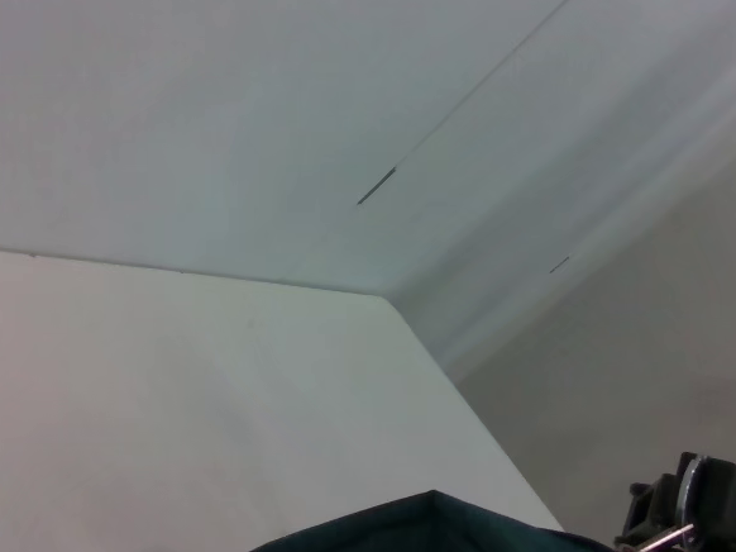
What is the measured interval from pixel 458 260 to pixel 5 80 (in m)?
0.66

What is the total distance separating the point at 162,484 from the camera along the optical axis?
0.39 meters

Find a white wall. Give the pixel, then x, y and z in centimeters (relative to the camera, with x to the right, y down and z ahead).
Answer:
(278, 122), at (-5.4, -9.3, 46.8)

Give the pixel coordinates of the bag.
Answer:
(431, 539)

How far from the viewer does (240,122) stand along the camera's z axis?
445 millimetres

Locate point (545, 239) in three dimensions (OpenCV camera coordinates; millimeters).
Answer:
(251, -51, 1093)

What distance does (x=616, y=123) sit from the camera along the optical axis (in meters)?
0.86

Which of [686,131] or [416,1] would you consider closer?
[416,1]

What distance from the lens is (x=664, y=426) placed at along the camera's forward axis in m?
1.50

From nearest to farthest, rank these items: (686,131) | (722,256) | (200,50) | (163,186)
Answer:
(200,50) < (163,186) < (686,131) < (722,256)

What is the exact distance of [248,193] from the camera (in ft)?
1.69

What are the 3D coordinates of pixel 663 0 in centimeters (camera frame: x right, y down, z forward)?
(25.0, -23.3, 66.3)

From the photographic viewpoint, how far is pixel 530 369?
1.58 m

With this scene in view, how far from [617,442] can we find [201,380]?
123.7 cm

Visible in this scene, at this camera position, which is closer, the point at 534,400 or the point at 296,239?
the point at 296,239

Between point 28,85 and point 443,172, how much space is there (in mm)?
407

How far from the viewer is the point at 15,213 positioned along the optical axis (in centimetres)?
39.8

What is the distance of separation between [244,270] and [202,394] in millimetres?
162

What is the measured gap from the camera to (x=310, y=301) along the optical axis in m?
0.70
